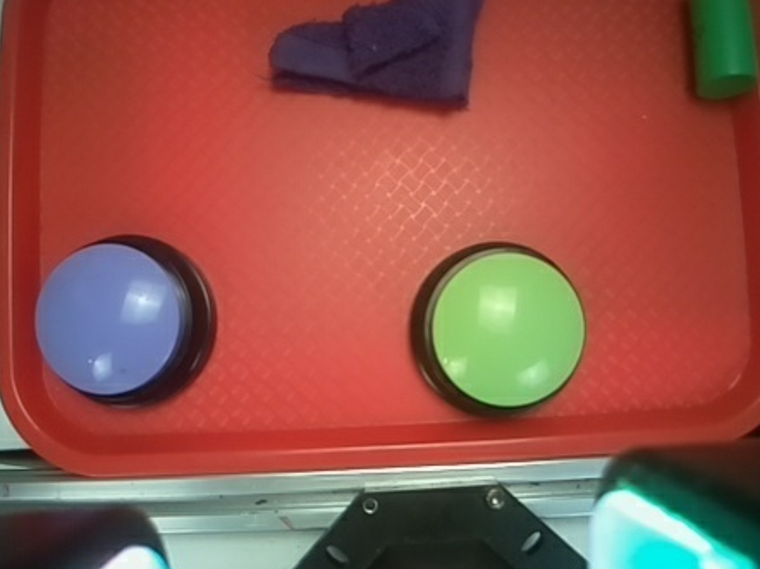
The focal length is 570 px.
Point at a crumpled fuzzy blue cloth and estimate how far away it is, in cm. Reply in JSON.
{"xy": [382, 54], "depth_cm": 28.3}
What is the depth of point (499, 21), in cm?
30.5
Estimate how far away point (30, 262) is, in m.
0.291
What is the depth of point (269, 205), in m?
0.300
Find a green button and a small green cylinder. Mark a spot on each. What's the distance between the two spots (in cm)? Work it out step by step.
Green button: at (508, 329), depth ~ 26.4 cm
Small green cylinder: at (721, 33), depth ~ 28.3 cm
Difference in the image plane ~ 19.6 cm
Depth difference = 28.3 - 26.4 = 1.9 cm
Distance = sqrt(difference in the image plane**2 + depth difference**2) = sqrt(19.6**2 + 1.9**2) = 19.7 cm
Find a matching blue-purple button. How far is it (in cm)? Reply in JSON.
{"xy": [116, 318], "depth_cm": 26.2}
